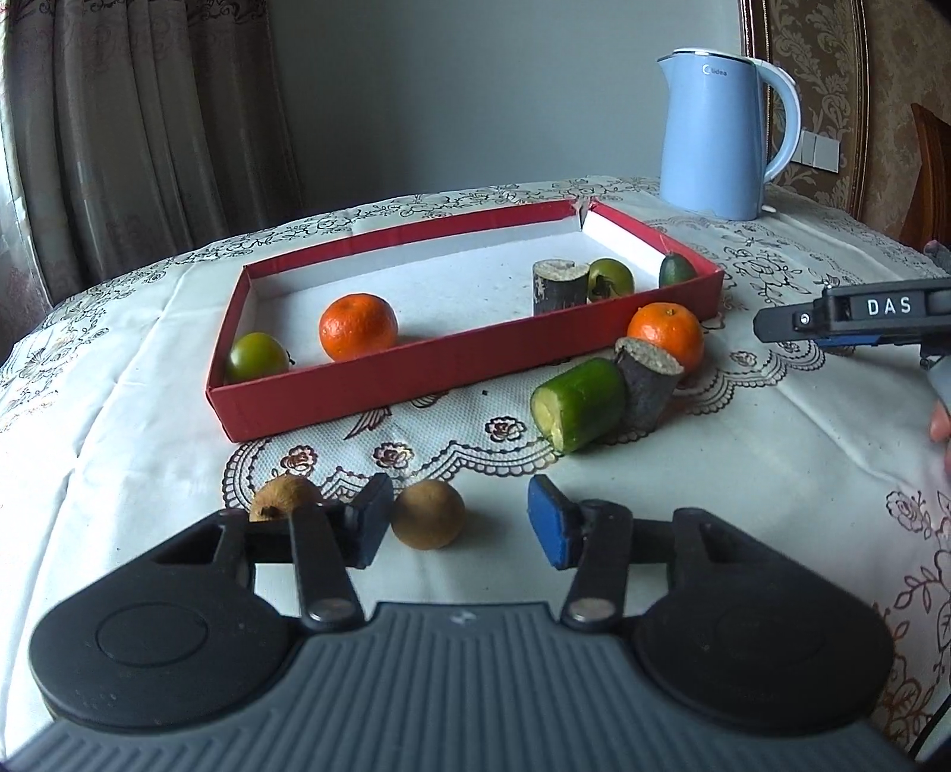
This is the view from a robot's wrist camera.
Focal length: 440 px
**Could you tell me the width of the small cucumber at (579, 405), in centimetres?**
4.2 cm

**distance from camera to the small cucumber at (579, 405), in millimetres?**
171 mm

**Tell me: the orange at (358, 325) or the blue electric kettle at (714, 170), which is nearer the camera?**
the orange

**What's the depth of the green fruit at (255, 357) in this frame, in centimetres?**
21.5 cm

